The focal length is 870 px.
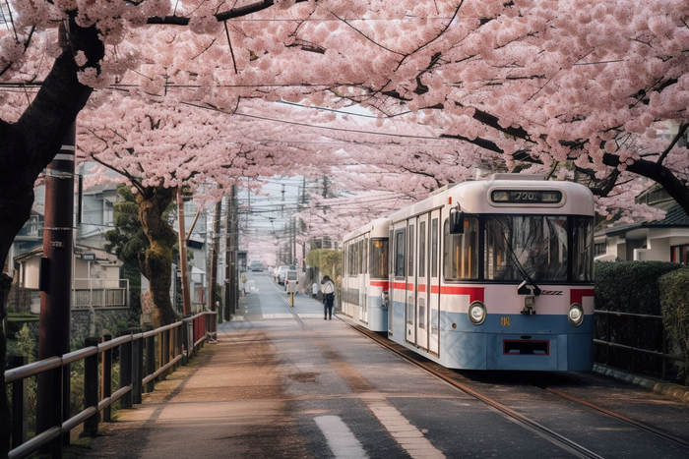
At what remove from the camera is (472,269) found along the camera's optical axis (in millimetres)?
13266

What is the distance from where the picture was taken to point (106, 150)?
22906 mm

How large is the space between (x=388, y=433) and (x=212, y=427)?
6.56 ft

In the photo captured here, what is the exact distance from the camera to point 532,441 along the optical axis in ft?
27.0

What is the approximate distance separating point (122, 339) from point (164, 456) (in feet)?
8.14

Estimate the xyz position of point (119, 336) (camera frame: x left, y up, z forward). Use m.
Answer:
(2.70, -1.29, 10.48)

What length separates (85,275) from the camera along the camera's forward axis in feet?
145

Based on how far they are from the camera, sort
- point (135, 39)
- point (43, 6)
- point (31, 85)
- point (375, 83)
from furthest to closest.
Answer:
1. point (375, 83)
2. point (135, 39)
3. point (31, 85)
4. point (43, 6)

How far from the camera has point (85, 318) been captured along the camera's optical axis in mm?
36406

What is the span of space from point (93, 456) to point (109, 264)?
127ft

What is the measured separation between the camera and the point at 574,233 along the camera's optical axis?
43.4 feet

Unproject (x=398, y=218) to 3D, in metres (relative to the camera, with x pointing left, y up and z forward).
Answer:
(-1.15, 0.23, 18.67)

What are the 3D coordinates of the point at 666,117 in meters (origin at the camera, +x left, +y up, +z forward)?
(-4.73, 1.65, 12.80)

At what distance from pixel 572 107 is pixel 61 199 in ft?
27.2

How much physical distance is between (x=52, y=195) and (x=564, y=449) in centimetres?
613

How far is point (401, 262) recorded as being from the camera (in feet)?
59.8

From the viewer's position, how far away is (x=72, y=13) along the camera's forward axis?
275 inches

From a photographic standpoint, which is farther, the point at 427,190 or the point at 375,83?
the point at 427,190

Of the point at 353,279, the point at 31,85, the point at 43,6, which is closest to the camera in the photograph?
the point at 43,6

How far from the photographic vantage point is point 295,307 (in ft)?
175

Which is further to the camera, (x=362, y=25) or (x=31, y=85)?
(x=362, y=25)

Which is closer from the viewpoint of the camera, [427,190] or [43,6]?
[43,6]

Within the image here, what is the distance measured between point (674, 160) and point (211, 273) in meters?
20.5
